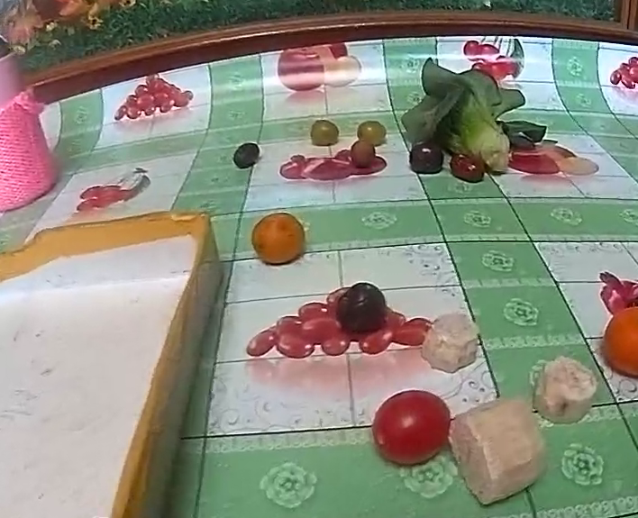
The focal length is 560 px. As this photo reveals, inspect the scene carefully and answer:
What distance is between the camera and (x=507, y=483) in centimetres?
18.1

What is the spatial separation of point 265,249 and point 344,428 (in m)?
0.136

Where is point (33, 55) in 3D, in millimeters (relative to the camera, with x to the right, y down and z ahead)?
(-723, -548, 1218)

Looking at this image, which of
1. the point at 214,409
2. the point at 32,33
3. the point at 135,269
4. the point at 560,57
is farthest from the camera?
the point at 32,33

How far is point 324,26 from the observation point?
1189 millimetres

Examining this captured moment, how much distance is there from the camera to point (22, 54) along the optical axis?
3.987 feet

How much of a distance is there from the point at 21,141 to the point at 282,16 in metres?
0.936

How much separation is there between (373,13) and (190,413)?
121.1 cm

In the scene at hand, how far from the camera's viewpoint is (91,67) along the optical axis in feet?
3.878

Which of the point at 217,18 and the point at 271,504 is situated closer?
the point at 271,504

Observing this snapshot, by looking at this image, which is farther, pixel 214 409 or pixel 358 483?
pixel 214 409

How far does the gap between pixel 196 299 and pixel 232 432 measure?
69 millimetres

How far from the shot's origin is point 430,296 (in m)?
0.305

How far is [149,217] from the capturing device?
322 millimetres

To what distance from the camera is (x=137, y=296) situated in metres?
0.329

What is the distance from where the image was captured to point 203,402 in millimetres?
254

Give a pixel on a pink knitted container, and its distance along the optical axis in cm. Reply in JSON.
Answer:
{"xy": [8, 138], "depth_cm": 44.9}

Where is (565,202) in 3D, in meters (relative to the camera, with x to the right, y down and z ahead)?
(0.183, -0.048, 0.389)
